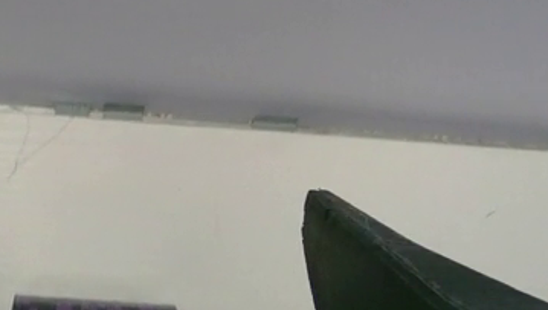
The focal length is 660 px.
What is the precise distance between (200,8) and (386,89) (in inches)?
4.64

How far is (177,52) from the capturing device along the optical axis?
30.1 centimetres

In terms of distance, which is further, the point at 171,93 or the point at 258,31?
the point at 171,93

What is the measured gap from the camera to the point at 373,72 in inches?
13.35

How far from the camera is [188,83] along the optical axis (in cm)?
32.4

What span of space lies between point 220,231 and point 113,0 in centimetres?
12.1

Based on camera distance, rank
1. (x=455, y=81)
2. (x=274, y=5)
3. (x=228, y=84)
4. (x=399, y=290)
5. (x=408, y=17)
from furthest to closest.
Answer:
(x=455, y=81)
(x=228, y=84)
(x=408, y=17)
(x=274, y=5)
(x=399, y=290)

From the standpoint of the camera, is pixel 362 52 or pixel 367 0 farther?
pixel 362 52

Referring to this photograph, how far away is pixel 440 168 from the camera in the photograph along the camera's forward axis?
379 millimetres

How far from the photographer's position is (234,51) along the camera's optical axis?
308 mm

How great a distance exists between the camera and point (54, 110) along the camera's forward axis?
31.6cm

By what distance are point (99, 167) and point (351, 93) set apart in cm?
13.5

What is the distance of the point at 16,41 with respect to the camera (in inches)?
10.95

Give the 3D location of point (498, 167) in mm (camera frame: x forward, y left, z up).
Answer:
(394, -120, -6)

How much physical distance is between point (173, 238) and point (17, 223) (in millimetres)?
73

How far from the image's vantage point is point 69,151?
1.005 ft

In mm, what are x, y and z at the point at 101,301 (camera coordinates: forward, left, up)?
(265, 71, -60)

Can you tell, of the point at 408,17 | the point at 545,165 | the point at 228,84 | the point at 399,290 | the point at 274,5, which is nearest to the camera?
the point at 399,290

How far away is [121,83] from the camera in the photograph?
1.038ft

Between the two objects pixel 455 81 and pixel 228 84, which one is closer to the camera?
pixel 228 84

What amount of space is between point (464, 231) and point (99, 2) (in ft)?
0.732

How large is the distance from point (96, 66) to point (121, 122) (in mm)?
34

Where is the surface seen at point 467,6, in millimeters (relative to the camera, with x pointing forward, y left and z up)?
(307, -83, 65)
